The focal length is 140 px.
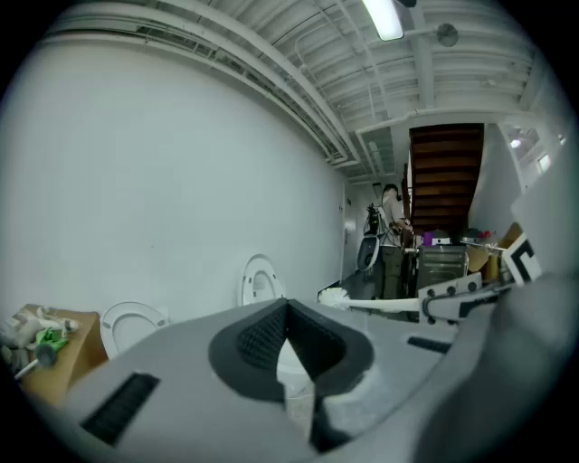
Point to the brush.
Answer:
(336, 296)

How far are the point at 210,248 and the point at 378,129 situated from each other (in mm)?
2654

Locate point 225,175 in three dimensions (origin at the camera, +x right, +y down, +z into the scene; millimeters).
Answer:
(-467, -423, 926)

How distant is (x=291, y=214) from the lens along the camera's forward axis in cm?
148.1

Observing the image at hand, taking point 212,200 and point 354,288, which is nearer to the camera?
point 212,200

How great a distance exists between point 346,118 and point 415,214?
2.557m

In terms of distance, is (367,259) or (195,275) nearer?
(195,275)

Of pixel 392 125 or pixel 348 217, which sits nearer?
pixel 392 125

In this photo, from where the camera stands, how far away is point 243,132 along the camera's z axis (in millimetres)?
1015

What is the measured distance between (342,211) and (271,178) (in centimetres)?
188.4

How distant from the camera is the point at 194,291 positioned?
75.6cm

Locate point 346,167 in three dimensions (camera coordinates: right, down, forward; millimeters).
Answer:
(1249, -1402, 2667)

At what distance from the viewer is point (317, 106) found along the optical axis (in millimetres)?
1180

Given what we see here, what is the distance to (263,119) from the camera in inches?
46.01

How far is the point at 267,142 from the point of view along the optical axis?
1215mm

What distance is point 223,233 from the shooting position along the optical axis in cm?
92.1

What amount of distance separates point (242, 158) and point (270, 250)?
847 mm

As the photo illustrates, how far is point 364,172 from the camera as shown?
2.684 m
